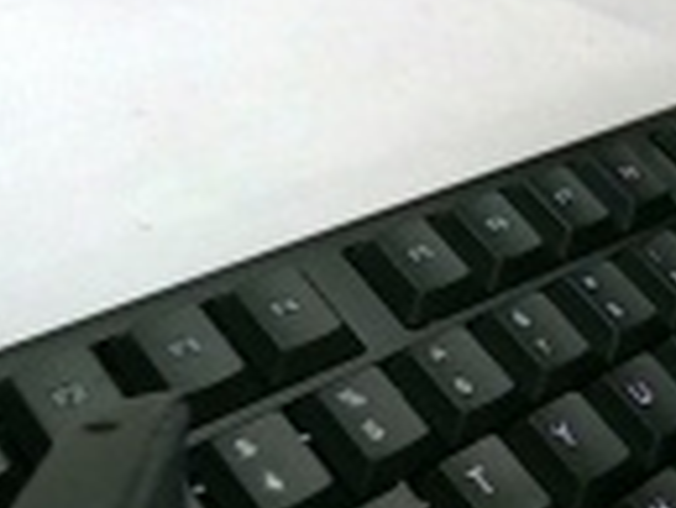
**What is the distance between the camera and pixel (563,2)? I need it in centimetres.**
31.6 centimetres

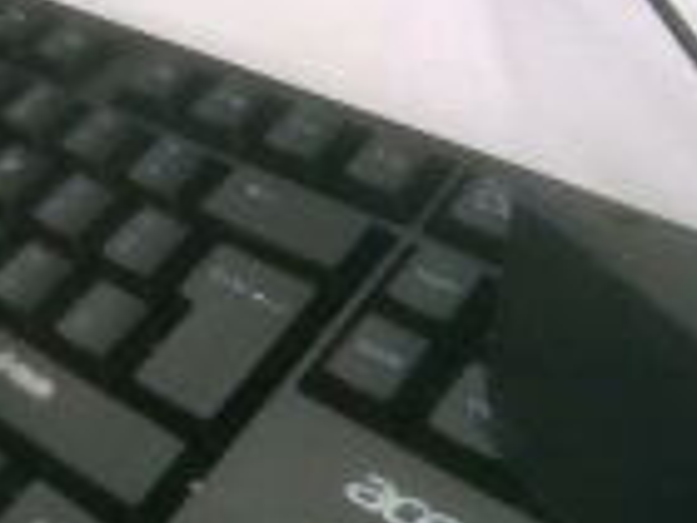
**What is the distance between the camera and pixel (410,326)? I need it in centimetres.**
19.6 centimetres

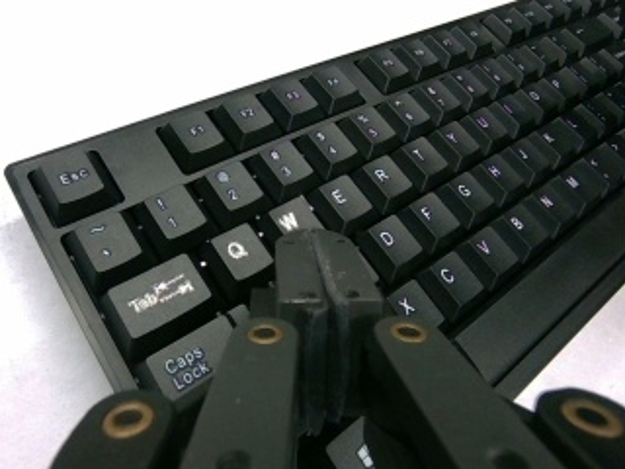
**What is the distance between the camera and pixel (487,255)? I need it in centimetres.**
13.8 centimetres

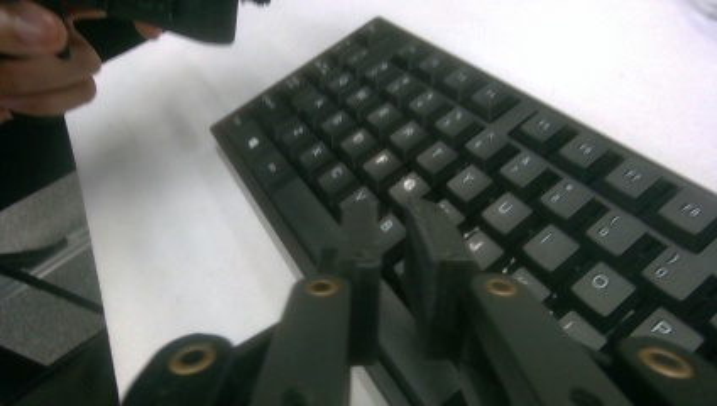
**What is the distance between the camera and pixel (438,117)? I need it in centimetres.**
17.2 centimetres

